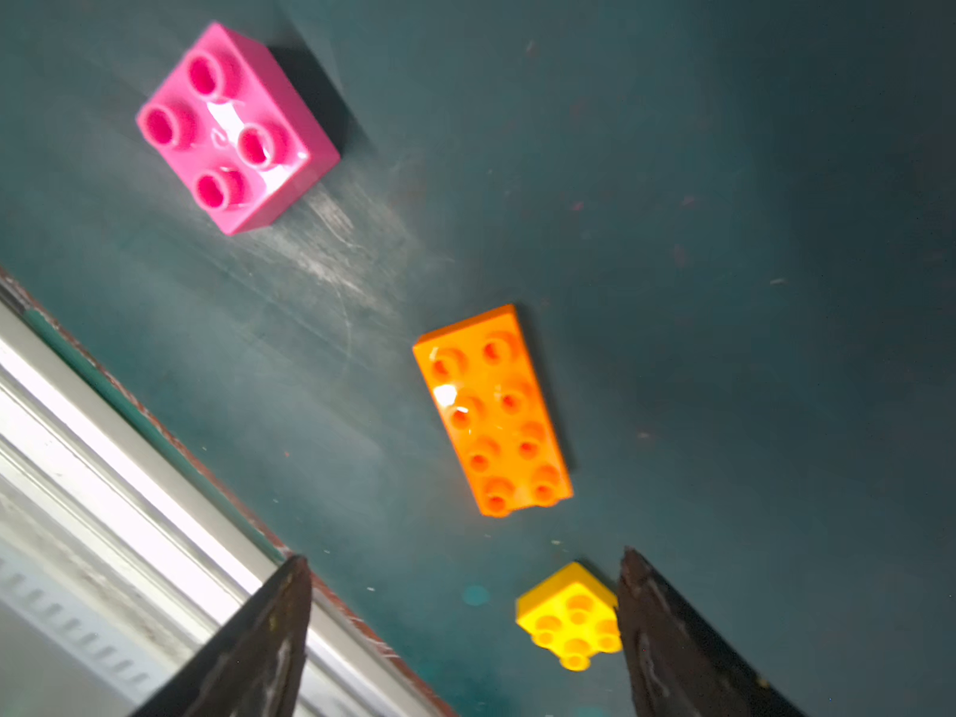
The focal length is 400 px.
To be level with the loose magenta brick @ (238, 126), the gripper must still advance 44 mm.
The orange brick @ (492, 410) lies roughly 47 mm from the fingertips.
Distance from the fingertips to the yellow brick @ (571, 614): 83 mm.
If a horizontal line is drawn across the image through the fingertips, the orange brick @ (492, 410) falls above it.
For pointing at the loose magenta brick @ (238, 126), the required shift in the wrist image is up.
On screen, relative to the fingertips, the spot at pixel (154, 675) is lower.
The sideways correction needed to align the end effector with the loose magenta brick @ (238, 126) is 54 mm left.
